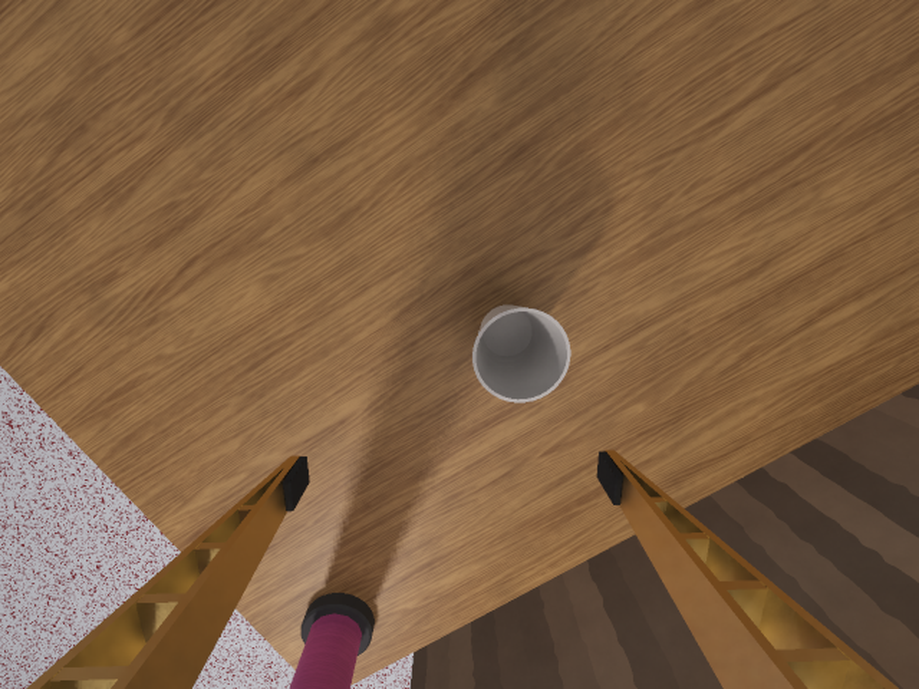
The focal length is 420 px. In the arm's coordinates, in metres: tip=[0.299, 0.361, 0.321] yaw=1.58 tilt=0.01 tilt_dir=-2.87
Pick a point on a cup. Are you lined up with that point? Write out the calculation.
Cup: pixel (520, 353)
Spot straight below the gripper: (452, 303)
Error right in the image ≈ 0.072 m
Error up in the image ≈ -0.056 m
Image right, in the arm's axes = (cos(yaw), sin(yaw)) = (cos(1.58), sin(1.58)) = (-0.009, 1.000)
Image up, in the arm's axes = (-sin(yaw), cos(yaw)) = (-1.000, -0.009)
Move = error right × image right + error up × image up = 0.072 × (-0.009, 1.000) + (-0.056) × (-1.000, -0.009) = (0.055, 0.073) m
New position = tip + move = (0.299, 0.361) + (0.055, 0.073) = (0.354, 0.434) m
Distance to move = √(0.055² + 0.073²) = 0.091 m
Lined up (within 0.02 m)? 0.091 ≥ 0.02, so no
